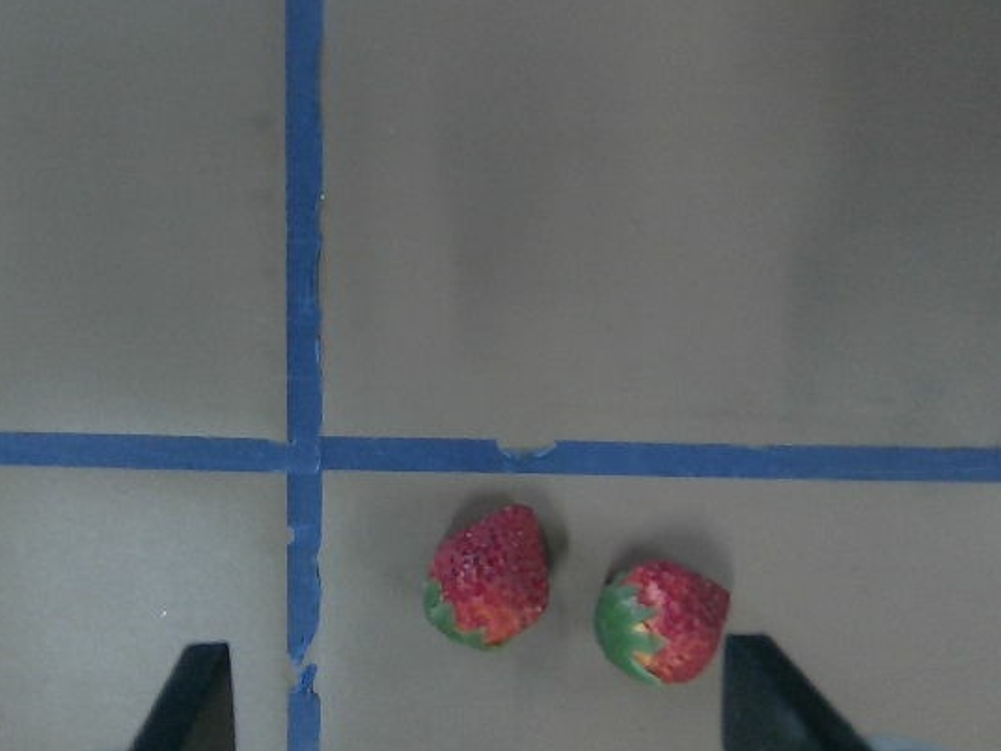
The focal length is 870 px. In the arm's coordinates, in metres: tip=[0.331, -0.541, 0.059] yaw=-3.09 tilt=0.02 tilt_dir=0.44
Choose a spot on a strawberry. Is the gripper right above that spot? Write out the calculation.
Strawberry: pixel (489, 573)
Spot straight below the gripper: (460, 548)
Offset right in the image ~ 0.008 m
Offset up in the image ~ -0.004 m
Image right, in the arm's axes = (cos(yaw), sin(yaw)) = (cos(-3.09), sin(-3.09)) = (-0.999, -0.052)
Image up, in the arm's axes = (-sin(yaw), cos(yaw)) = (0.052, -0.999)
Move = offset right * image right + offset up * image up = 0.008 * (-0.999, -0.052) + (-0.004) * (0.052, -0.999) = (-0.008, 0.004) m
Goal = tip + move = (0.331, -0.541) + (-0.008, 0.004) = (0.323, -0.537) m
Length of the move = sqrt((-0.008)**2 + 0.004**2) = 0.009 m
Lined up (within 0.02 m)? 0.009 < 0.02, so yes
